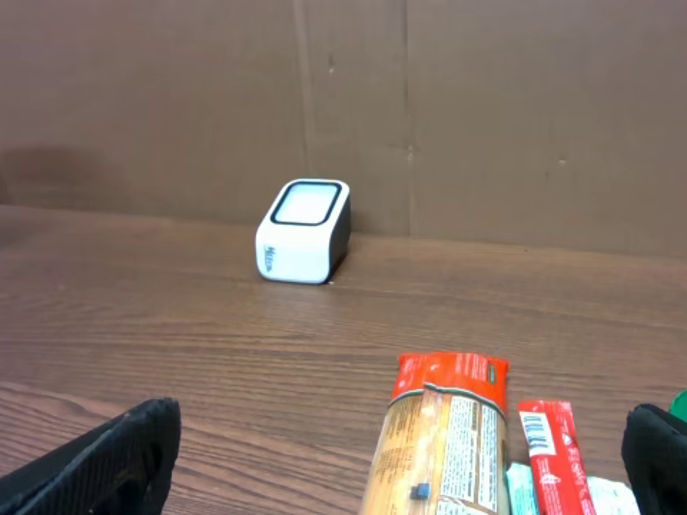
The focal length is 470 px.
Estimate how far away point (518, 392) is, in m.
0.36
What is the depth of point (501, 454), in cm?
28.1
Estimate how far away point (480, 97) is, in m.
0.56
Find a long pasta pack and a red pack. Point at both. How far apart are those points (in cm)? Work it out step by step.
Long pasta pack: pixel (438, 469), depth ≈ 25.8 cm
Red pack: pixel (558, 472), depth ≈ 25.0 cm
Gap across the image ≈ 6.4 cm
Depth gap = 25.8 − 25.0 = 0.8 cm
Straight-line distance = √(gap across the image² + depth gap²) = √(6.4² + 0.8²) = 6.4 cm
